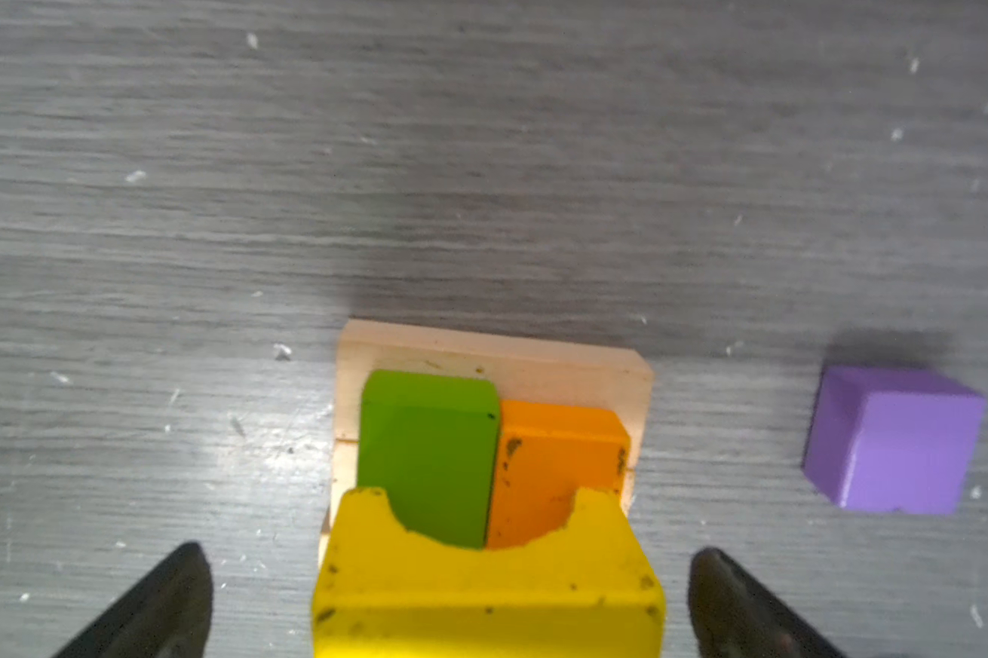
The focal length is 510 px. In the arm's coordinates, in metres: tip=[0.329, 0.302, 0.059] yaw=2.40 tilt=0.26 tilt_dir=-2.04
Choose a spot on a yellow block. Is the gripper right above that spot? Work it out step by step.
Yellow block: at (458, 638)
Going straight down, the gripper lands at: (444, 572)
Gap right in the picture ≈ 0.003 m
Gap up in the picture ≈ -0.002 m
Picture right, in the arm's axes = (cos(yaw), sin(yaw)) = (cos(2.40), sin(2.40)) = (-0.737, 0.675)
Picture up, in the arm's axes = (-sin(yaw), cos(yaw)) = (-0.675, -0.737)
Move = gap right × picture right + gap up × picture up = 0.003 × (-0.737, 0.675) + (-0.002) × (-0.675, -0.737) = (-0.001, 0.003) m
Target = tip + move = (0.329, 0.302) + (-0.001, 0.003) = (0.328, 0.305) m
Distance to move = √((-0.001)² + 0.003²) = 0.003 m
Lined up (within 0.02 m)? 0.003 < 0.02, so yes
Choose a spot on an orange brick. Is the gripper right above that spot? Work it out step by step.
Orange brick: at (563, 453)
Going straight down, the gripper lands at: (444, 572)
Gap right in the picture ≈ 0.024 m
Gap up in the picture ≈ 0.012 m
Picture right, in the arm's axes = (cos(yaw), sin(yaw)) = (cos(2.40), sin(2.40)) = (-0.737, 0.675)
Picture up, in the arm's axes = (-sin(yaw), cos(yaw)) = (-0.675, -0.737)
Move = gap right × picture right + gap up × picture up = 0.024 × (-0.737, 0.675) + 0.012 × (-0.675, -0.737) = (-0.026, 0.007) m
Target = tip + move = (0.329, 0.302) + (-0.026, 0.007) = (0.303, 0.309) m
Distance to move = √((-0.026)² + 0.007²) = 0.027 m
Lined up (within 0.02 m)? 0.027 ≥ 0.02, so no
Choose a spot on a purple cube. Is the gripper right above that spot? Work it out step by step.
Purple cube: at (895, 421)
Going straight down, the gripper lands at: (444, 572)
Gap right in the picture ≈ 0.105 m
Gap up in the picture ≈ 0.014 m
Picture right, in the arm's axes = (cos(yaw), sin(yaw)) = (cos(2.40), sin(2.40)) = (-0.737, 0.675)
Picture up, in the arm's axes = (-sin(yaw), cos(yaw)) = (-0.675, -0.737)
Move = gap right × picture right + gap up × picture up = 0.105 × (-0.737, 0.675) + 0.014 × (-0.675, -0.737) = (-0.087, 0.061) m
Target = tip + move = (0.329, 0.302) + (-0.087, 0.061) = (0.242, 0.363) m
Distance to move = √((-0.087)² + 0.061²) = 0.106 m
Lined up (within 0.02 m)? 0.106 ≥ 0.02, so no
